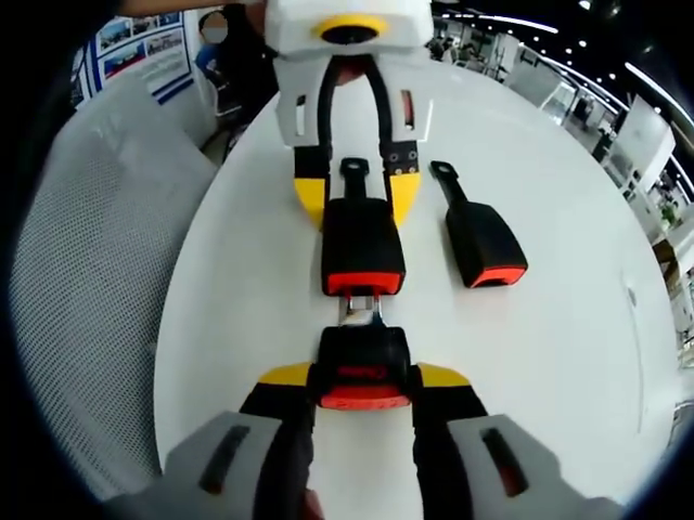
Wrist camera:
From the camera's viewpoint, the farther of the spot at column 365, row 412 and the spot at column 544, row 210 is the spot at column 544, row 210.
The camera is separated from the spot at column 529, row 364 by 125mm.
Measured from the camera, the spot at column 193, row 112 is 1261mm away.
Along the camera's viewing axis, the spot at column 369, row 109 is 316mm out.
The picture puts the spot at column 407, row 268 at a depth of 164mm.
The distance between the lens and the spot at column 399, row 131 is 124mm.
